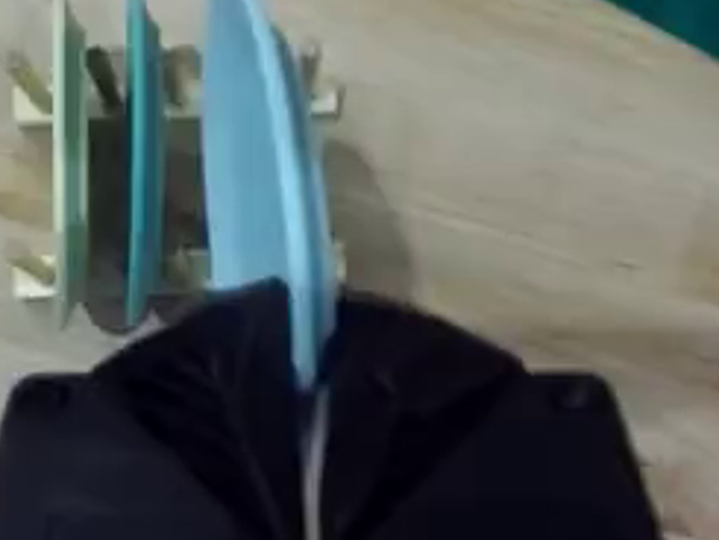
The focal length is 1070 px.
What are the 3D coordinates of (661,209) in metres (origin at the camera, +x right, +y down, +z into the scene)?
(0.122, -0.025, 0.442)

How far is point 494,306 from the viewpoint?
0.431 m

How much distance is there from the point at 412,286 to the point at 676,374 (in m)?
0.110

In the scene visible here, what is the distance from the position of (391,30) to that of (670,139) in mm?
123

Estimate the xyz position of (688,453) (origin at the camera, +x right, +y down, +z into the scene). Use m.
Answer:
(0.128, 0.071, 0.431)

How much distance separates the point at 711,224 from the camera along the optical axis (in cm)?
44.4

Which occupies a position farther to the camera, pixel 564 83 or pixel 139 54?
pixel 564 83

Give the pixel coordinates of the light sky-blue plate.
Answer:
(262, 142)

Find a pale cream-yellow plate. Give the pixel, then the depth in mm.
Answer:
[68, 157], 306 mm

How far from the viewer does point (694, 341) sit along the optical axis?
43.7cm

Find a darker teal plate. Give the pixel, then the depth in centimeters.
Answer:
(142, 157), 30.7 centimeters

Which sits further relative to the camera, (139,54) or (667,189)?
(667,189)

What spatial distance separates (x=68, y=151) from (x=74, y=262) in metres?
0.034

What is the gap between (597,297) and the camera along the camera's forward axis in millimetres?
435

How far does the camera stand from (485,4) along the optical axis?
0.446 meters

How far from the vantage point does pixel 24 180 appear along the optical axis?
1.372ft

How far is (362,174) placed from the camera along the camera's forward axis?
0.432 meters

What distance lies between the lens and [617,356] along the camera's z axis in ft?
1.421

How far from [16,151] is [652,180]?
25.7 centimetres
